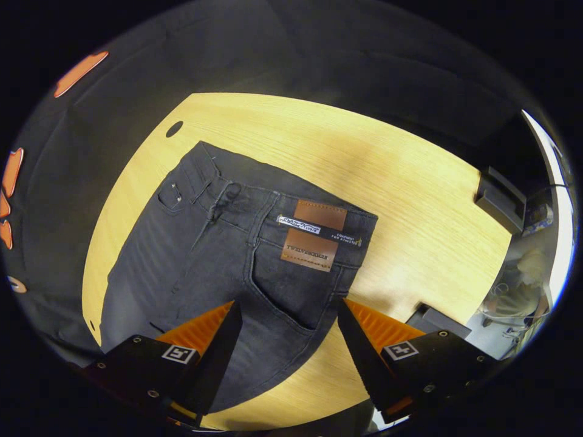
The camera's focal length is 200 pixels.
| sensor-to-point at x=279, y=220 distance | 155mm |
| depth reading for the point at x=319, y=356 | 135mm |
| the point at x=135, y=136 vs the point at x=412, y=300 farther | the point at x=135, y=136 |
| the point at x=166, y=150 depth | 329mm |
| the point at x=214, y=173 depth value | 238mm |
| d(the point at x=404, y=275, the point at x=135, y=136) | 622mm |
